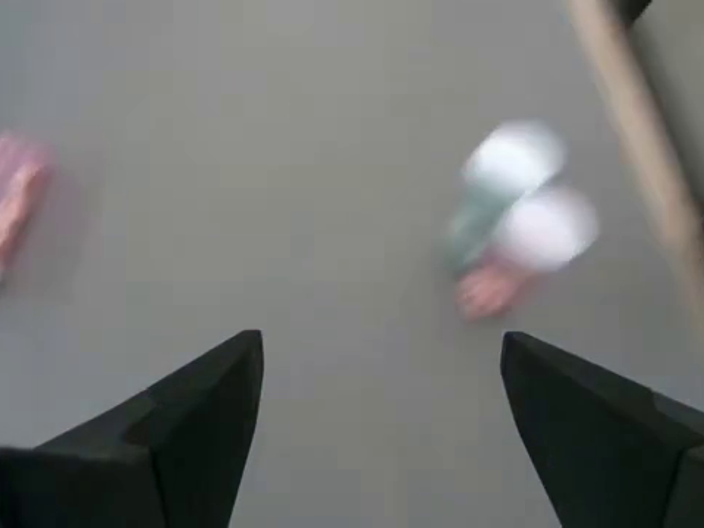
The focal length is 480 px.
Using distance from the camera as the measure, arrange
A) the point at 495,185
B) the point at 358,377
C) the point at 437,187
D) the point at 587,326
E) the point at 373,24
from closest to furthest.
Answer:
the point at 495,185
the point at 358,377
the point at 587,326
the point at 437,187
the point at 373,24

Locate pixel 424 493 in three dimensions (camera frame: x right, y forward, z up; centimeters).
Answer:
(2.6, 17.2, -8.4)

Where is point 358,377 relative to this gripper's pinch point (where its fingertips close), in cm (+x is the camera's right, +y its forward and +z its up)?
(-0.5, 7.7, -2.5)

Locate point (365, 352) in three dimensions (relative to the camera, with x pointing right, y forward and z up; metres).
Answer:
(0.006, 0.191, -0.036)

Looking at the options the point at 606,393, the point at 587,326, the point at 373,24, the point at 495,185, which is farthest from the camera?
the point at 373,24

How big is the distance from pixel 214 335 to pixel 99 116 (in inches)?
4.86

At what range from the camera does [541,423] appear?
0.292ft

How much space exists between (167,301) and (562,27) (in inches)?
10.71

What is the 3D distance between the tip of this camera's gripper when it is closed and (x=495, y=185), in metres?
0.08

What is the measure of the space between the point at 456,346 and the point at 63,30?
25.1cm

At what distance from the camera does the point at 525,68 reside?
269 millimetres

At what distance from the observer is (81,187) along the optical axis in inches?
8.13

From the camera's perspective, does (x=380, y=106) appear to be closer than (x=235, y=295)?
No

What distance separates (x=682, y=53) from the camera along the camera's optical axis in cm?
29.1

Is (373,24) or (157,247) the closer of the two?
(157,247)

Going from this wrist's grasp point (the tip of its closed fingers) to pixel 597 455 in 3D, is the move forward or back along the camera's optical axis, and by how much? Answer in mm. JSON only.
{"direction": "back", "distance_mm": 36}

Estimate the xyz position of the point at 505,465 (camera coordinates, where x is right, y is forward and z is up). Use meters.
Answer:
(0.058, 0.180, -0.076)

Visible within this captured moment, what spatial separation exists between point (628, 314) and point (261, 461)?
169 millimetres

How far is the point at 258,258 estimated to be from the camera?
202 millimetres

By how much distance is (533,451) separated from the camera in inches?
3.65

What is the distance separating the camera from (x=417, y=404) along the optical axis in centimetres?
18.5

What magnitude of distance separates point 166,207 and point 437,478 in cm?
15.7

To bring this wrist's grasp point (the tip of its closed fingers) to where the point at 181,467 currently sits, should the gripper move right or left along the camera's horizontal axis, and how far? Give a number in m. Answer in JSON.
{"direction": "left", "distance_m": 0.031}

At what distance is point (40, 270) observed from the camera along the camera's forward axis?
0.19 meters

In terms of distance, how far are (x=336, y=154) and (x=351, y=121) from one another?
2.2 centimetres

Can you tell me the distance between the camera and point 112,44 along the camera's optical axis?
0.24 metres

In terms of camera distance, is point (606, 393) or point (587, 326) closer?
point (606, 393)
